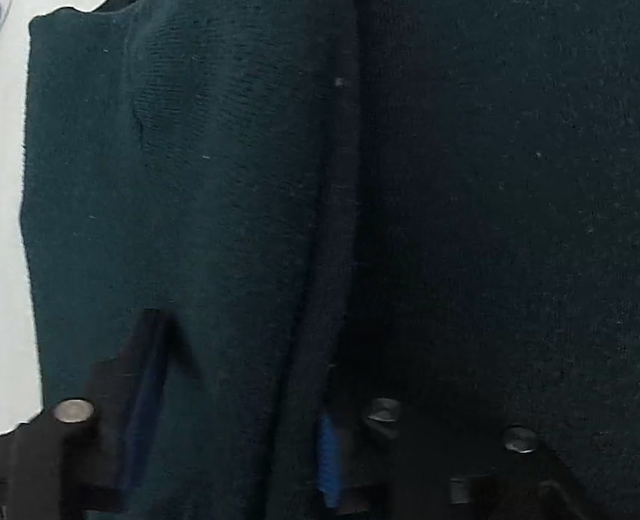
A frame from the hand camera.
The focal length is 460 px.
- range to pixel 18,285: 0.396 m
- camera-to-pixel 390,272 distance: 0.119 m
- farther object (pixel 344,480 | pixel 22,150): Pixel 22,150
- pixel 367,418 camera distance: 0.084 m
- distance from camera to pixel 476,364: 0.104 m
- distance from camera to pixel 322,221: 0.099 m
